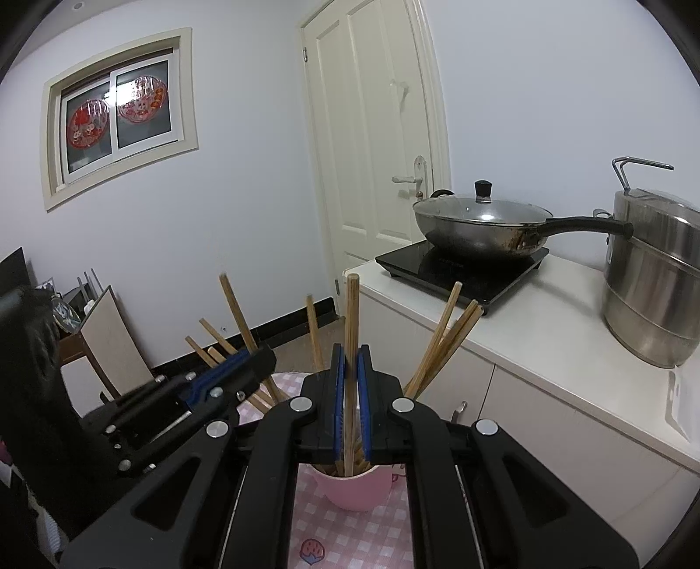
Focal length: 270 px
* **viewer distance to pixel <303, 324> (mm):** 1817
* **viewer distance to pixel <246, 433> (mm):** 70
* **viewer distance to pixel <159, 150> (mm):** 1038
